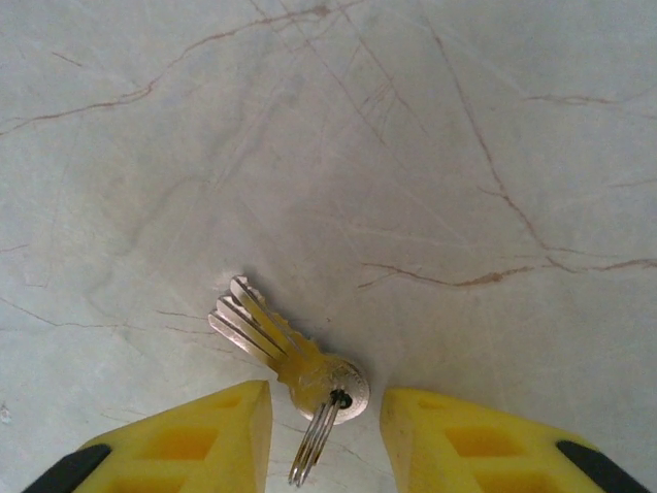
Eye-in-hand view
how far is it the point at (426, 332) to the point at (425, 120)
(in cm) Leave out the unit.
4.1

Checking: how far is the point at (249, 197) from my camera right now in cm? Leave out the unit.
8.0

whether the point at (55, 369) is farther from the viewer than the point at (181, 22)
yes

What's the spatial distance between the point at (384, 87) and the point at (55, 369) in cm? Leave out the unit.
12.1

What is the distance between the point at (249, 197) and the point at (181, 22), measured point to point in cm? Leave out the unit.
3.3

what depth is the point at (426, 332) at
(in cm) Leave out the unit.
8.1

